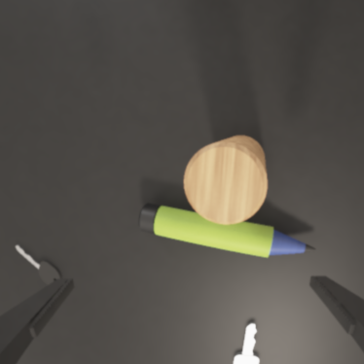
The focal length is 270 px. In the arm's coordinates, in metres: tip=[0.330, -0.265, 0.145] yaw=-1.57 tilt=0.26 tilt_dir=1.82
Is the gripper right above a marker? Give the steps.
Marker: pixel (218, 234)
Where the gripper would land: (215, 236)
Offset right in the image ≈ 0.001 m
Offset up in the image ≈ 0.002 m
Image right, in the arm's axes = (cos(yaw), sin(yaw)) = (cos(-1.57), sin(-1.57)) = (0.001, -1.000)
Image up, in the arm's axes = (-sin(yaw), cos(yaw)) = (1.000, 0.001)
Move = offset right * image right + offset up * image up = 0.001 * (0.001, -1.000) + 0.002 * (1.000, 0.001) = (0.002, -0.001) m
Target = tip + move = (0.330, -0.265) + (0.002, -0.001) = (0.332, -0.266) m
Distance to move = sqrt(0.002^2 + (-0.001)^2) = 0.002 m
Lined up (within 0.02 m)? 0.002 < 0.02, so yes
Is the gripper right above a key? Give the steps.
Key: pixel (247, 355)
Where the gripper would land: (215, 236)
Offset right in the image ≈ 0.025 m
Offset up in the image ≈ -0.102 m
Image right, in the arm's axes = (cos(yaw), sin(yaw)) = (cos(-1.57), sin(-1.57)) = (0.001, -1.000)
Image up, in the arm's axes = (-sin(yaw), cos(yaw)) = (1.000, 0.001)
Move = offset right * image right + offset up * image up = 0.025 * (0.001, -1.000) + (-0.102) * (1.000, 0.001) = (-0.102, -0.025) m
Target = tip + move = (0.330, -0.265) + (-0.102, -0.025) = (0.228, -0.290) m
Distance to move = sqrt((-0.102)^2 + (-0.025)^2) = 0.105 m
Lined up (within 0.02 m)? 0.105 >= 0.02, so no
